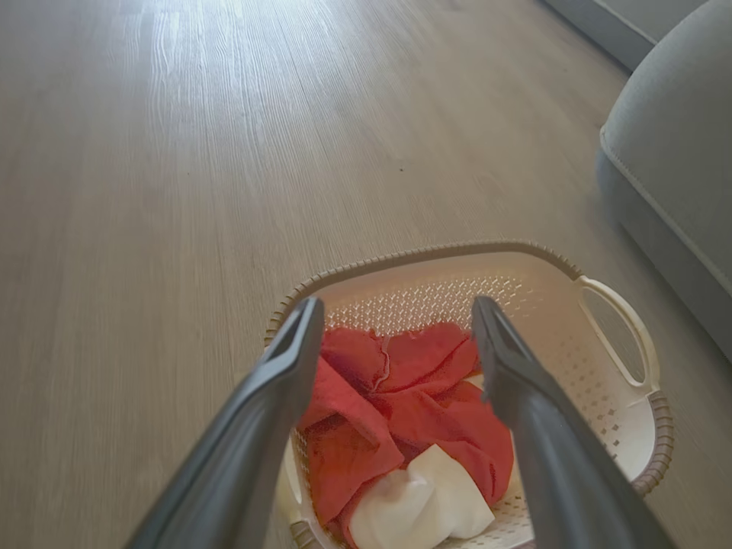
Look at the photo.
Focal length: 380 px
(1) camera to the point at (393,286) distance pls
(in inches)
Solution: I'd estimate 14.2 in.
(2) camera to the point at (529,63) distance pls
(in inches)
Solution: I'd estimate 34.9 in.
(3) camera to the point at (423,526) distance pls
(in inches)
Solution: I'd estimate 10.7 in.
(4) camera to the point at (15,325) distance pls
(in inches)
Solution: I'd estimate 18.1 in.
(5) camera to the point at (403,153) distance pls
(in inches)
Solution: I'd estimate 26.0 in.
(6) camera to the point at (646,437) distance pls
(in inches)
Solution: I'd estimate 10.4 in.
